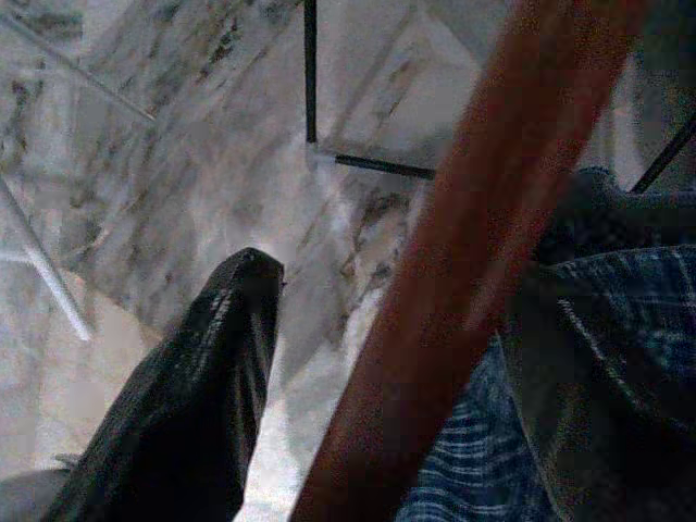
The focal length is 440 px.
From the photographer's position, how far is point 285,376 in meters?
0.713

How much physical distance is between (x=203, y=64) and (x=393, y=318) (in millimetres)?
924

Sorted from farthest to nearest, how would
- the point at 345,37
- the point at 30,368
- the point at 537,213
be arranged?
1. the point at 345,37
2. the point at 30,368
3. the point at 537,213

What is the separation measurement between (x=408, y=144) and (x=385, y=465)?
0.782m

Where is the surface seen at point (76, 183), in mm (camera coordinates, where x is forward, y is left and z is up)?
(808, 501, 138)

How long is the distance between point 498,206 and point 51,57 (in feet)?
2.312

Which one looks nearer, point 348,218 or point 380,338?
point 380,338

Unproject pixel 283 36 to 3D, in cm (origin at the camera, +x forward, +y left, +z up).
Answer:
(86.5, 12.8, 43.7)

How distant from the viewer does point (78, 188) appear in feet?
2.642

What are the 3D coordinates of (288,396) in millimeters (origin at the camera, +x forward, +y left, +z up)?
(706, 95, -223)

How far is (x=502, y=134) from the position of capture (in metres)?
0.063

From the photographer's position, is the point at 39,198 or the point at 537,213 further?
the point at 39,198

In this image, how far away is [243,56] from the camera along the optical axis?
85.7cm

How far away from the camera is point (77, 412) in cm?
71.5

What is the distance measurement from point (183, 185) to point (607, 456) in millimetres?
826

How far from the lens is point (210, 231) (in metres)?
0.776

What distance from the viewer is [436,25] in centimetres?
86.2

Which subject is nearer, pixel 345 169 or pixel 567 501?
pixel 567 501

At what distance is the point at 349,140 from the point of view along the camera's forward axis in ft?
2.649

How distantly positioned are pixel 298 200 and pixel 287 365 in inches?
11.24

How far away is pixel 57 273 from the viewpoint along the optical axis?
634mm

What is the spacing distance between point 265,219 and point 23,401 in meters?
0.497

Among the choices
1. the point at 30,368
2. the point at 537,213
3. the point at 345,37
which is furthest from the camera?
the point at 345,37
